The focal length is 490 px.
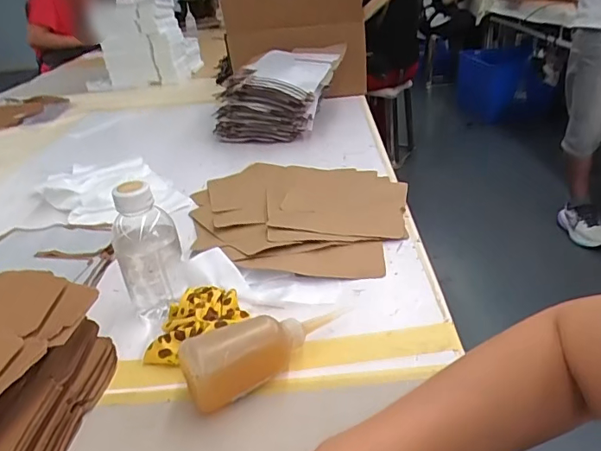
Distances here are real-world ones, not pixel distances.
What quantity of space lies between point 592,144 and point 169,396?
194.6 cm

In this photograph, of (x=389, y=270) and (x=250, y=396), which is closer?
(x=250, y=396)

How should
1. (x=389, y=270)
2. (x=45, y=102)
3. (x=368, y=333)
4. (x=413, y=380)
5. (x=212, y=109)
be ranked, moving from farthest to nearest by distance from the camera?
(x=45, y=102)
(x=212, y=109)
(x=389, y=270)
(x=368, y=333)
(x=413, y=380)

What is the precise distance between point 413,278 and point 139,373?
32.2 cm

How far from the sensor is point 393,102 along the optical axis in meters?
2.78

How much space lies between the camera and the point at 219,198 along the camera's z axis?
81.5 centimetres

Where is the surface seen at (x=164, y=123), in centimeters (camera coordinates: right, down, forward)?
(-32.6, -24.3, 117.0)

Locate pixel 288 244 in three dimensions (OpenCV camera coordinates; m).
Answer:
(-0.015, 0.026, 0.642)

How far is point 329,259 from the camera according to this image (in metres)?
0.62

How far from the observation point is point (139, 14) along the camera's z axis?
1.65 metres

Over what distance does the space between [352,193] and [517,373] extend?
1.497 feet

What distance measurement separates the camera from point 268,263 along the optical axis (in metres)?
0.61

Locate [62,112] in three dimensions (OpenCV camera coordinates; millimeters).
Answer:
(-770, -365, 1581)

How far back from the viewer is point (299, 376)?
467mm

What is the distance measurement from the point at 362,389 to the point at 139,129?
37.53 inches

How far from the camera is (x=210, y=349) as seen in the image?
0.41 meters

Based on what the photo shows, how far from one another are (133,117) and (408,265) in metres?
0.83

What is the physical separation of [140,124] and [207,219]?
0.54 meters

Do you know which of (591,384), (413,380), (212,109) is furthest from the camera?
(212,109)

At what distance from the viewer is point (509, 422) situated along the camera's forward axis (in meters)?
0.33

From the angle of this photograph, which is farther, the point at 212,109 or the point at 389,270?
the point at 212,109

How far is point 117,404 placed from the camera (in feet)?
1.52

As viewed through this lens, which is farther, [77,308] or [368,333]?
[368,333]
